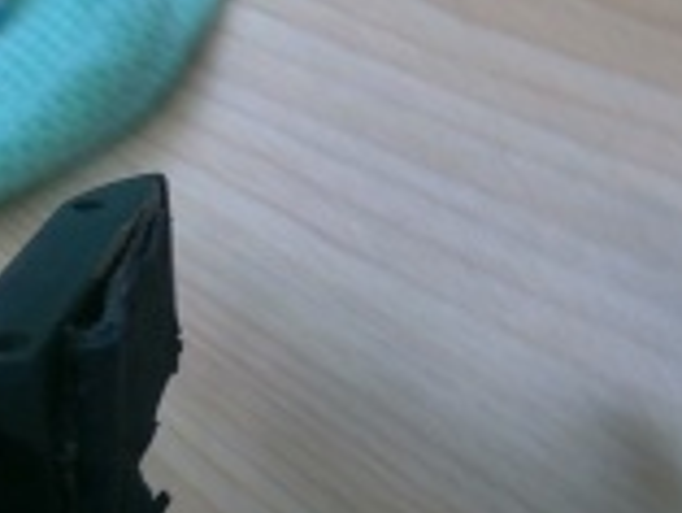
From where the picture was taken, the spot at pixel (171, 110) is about 14.8cm away.
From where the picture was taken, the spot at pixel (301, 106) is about 14.7cm away.
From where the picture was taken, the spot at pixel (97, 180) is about 14.4cm away.
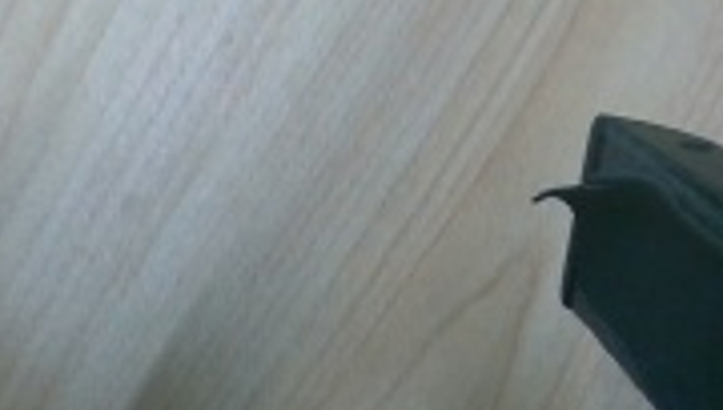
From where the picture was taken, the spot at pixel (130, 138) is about 13.9cm away.
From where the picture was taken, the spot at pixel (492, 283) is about 13.0cm away.
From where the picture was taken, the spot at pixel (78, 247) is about 13.4cm away.
